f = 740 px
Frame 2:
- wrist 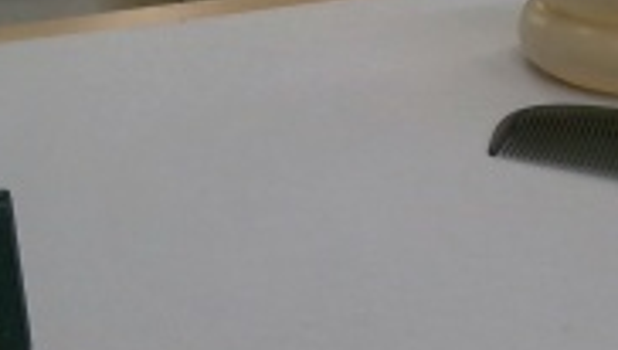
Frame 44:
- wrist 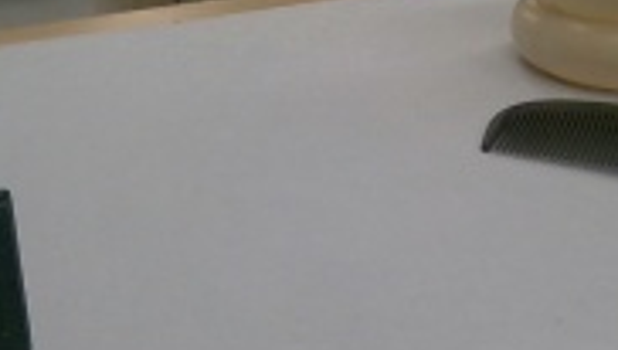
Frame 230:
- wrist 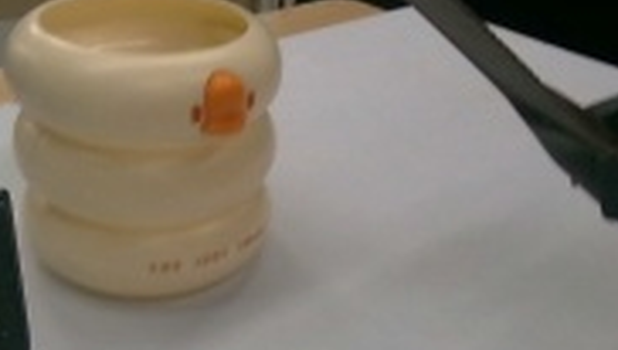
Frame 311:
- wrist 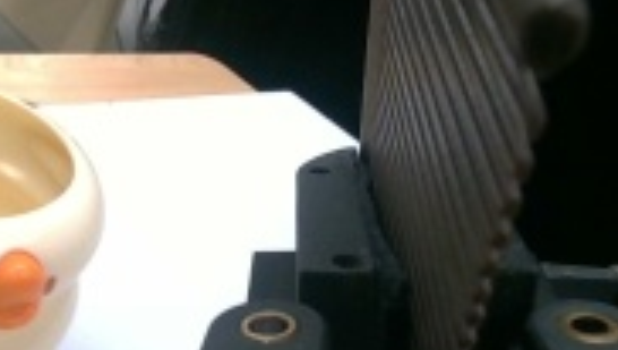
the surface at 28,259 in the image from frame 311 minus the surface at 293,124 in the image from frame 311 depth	-39.4 centimeters
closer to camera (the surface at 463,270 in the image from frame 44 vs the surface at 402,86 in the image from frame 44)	The surface at 463,270 in the image from frame 44
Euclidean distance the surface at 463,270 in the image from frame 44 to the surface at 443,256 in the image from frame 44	0.9 centimeters
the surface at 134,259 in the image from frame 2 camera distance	24.1 centimeters
